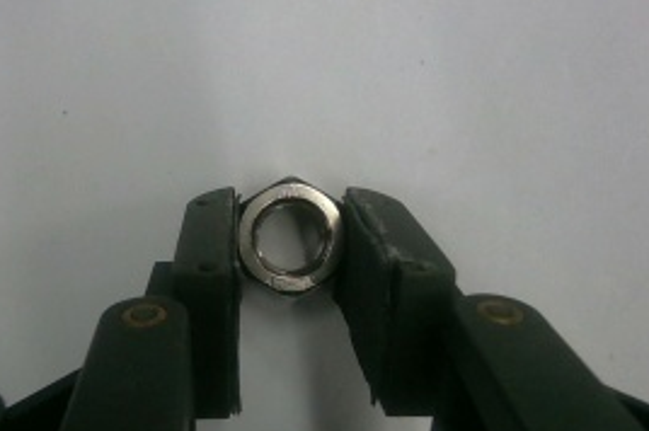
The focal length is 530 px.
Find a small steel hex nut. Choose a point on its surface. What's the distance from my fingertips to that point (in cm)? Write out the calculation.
Where the fingertips would meet: pixel (295, 279), depth ≈ 11.2 cm
Small steel hex nut: pixel (291, 192), depth ≈ 9.3 cm
Forward = object depth − fingertip depth = 9.3 − 11.2 = -1.9 cm
Right of the fingertips ≈ -0.2 cm
Down from the fingertips ≈ -1.6 cm
Distance = √(forward² + right² + down²) = √((-1.9)² + (-0.2)² + (-1.6)²) = 2.5 cm
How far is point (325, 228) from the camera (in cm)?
9.3
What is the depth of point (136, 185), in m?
0.113
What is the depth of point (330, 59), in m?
0.112
